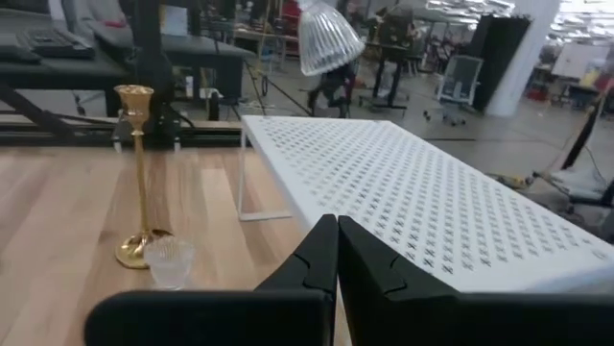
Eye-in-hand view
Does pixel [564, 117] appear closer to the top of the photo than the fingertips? yes
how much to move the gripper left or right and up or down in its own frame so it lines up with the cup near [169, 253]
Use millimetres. left by 123 mm, then down by 92 mm
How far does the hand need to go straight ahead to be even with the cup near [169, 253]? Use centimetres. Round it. approx. 12 cm
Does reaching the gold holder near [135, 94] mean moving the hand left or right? left
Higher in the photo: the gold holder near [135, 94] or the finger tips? the gold holder near [135, 94]
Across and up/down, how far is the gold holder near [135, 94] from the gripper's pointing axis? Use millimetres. left by 169 mm, then up by 25 mm
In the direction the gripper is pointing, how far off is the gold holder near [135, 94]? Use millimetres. approx. 196 mm
